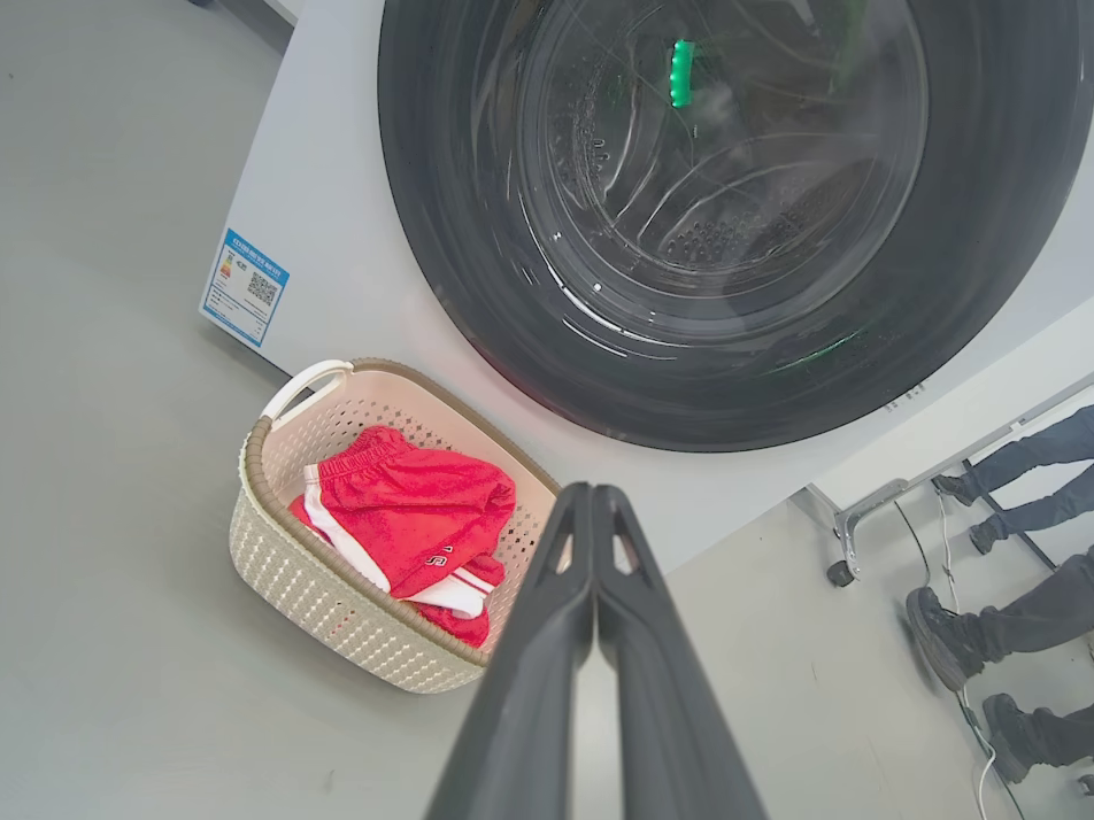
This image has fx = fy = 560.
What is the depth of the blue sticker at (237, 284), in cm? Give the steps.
True size ≈ 6.8 cm
Opposite edges: (212, 274), (278, 302)
Apparent size = √((278 − 212)² + (302 − 274)²) = 72 px
Depth = focal length × true size ÷ apparent size = 560 × 6.8 ÷ 72 = 52.9 cm
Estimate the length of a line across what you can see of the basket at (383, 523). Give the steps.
True size ≈ 22.7 cm
Opposite edges: (313, 636), (459, 402)
Apparent size = √((459 − 313)² + (636 − 402)²) = 276 px
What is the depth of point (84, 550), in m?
0.385
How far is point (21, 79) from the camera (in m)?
0.576
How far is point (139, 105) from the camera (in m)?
0.676
